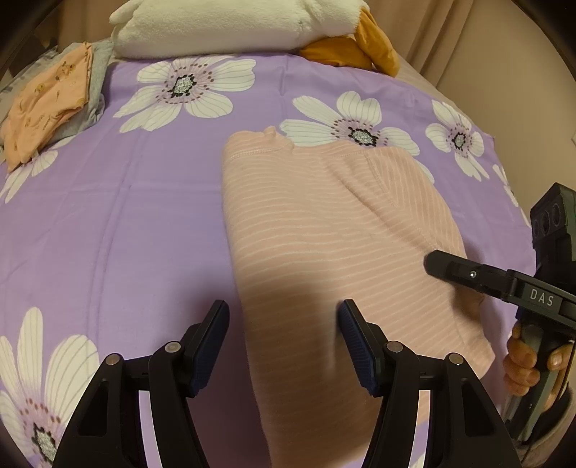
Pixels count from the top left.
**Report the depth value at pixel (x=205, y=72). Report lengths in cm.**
It's about 26.6cm away.

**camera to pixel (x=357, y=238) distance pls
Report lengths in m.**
About 0.145m from the camera.

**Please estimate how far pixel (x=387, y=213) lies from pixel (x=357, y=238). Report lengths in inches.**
roughly 1.5in

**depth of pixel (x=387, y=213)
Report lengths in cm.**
It's about 15.7cm away.

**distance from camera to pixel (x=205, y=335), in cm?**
8.3cm from the camera.

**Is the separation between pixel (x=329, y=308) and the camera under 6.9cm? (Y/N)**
N

